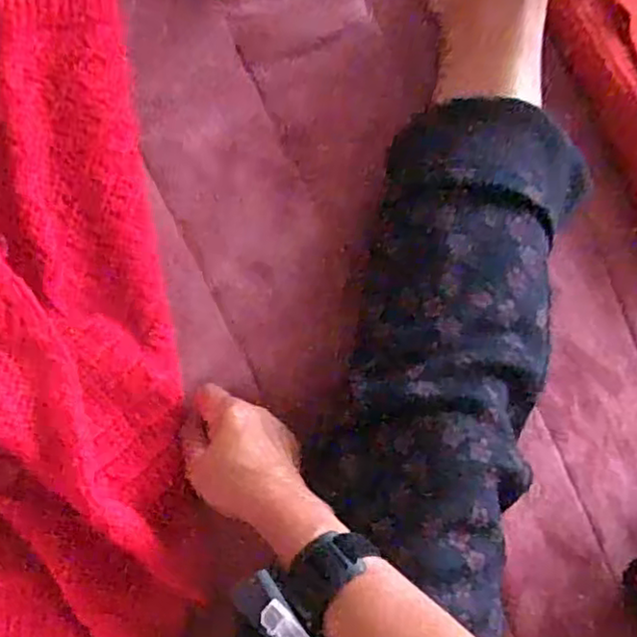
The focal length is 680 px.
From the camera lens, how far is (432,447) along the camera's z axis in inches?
17.73

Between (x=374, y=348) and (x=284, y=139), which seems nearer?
(x=374, y=348)

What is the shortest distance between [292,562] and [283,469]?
0.07 meters

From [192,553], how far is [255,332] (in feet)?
0.59

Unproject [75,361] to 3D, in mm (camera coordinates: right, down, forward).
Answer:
(-172, 31, 467)

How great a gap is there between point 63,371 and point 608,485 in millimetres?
456

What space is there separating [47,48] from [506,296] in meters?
0.36

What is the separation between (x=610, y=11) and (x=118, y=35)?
1.199 ft

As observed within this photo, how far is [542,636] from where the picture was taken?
0.56 meters

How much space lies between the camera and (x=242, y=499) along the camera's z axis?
0.43 metres

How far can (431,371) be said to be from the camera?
0.47 meters

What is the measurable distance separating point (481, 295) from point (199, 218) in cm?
22.3

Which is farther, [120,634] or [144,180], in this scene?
[144,180]

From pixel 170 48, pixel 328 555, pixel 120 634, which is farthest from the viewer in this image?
pixel 170 48

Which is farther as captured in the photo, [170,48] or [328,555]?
[170,48]

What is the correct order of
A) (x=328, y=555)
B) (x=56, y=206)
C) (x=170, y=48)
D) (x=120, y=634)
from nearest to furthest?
(x=328, y=555), (x=120, y=634), (x=56, y=206), (x=170, y=48)

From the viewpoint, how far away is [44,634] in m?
0.45

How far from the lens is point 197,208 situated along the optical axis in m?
0.56

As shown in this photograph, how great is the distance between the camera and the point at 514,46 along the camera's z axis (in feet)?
1.84

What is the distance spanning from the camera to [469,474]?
0.44 m

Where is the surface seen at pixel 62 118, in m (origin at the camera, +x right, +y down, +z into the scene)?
(-0.186, -0.137, 0.512)

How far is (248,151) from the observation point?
22.79 inches

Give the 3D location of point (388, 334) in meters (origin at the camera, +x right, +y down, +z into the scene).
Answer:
(0.045, 0.016, 0.486)
